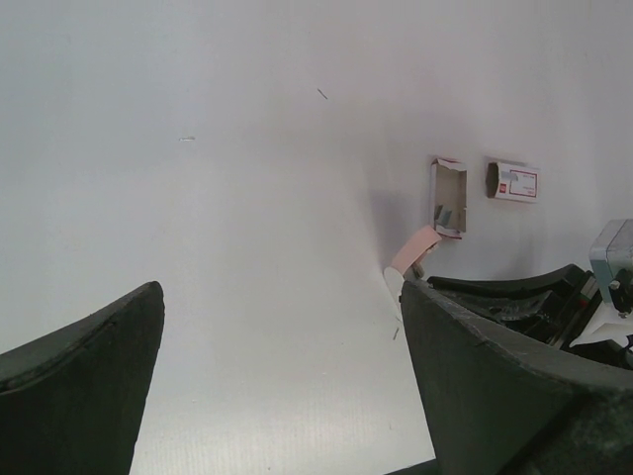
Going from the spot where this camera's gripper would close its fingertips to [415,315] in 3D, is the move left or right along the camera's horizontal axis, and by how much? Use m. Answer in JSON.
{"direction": "right", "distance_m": 0.043}

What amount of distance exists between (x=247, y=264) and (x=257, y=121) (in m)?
0.123

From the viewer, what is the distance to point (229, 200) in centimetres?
34.6

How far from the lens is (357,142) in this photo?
40.8 centimetres

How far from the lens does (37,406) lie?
0.070 metres

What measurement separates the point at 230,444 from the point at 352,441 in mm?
110

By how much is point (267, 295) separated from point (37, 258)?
17.1cm

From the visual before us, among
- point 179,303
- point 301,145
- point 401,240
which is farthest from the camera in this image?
point 401,240

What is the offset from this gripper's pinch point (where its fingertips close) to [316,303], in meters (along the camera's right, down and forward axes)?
(0.012, 0.039, 0.223)

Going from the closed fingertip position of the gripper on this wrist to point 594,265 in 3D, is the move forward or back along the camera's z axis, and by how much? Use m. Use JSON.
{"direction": "forward", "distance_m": 0.103}

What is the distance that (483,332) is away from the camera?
0.322 ft

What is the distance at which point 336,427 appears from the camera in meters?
0.368

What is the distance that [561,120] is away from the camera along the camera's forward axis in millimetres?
542

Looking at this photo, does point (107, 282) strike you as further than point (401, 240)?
No

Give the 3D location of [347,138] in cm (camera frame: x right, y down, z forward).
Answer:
(2.8, -9.3, 40.3)

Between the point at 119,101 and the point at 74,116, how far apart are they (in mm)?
34

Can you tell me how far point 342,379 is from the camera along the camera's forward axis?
1.232 ft

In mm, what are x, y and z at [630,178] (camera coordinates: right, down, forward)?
(418, -79, 593)

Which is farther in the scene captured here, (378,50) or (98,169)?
(378,50)

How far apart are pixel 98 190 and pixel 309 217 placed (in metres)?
0.171

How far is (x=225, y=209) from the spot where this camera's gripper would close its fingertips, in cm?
20.9

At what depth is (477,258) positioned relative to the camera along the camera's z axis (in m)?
0.459

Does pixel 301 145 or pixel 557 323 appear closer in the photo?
pixel 557 323

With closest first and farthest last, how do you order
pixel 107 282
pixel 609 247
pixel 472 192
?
1. pixel 609 247
2. pixel 107 282
3. pixel 472 192

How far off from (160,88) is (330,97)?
153 millimetres

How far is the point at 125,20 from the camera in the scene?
0.323 m

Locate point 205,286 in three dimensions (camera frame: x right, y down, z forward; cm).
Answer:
(-8.8, 3.8, 33.1)
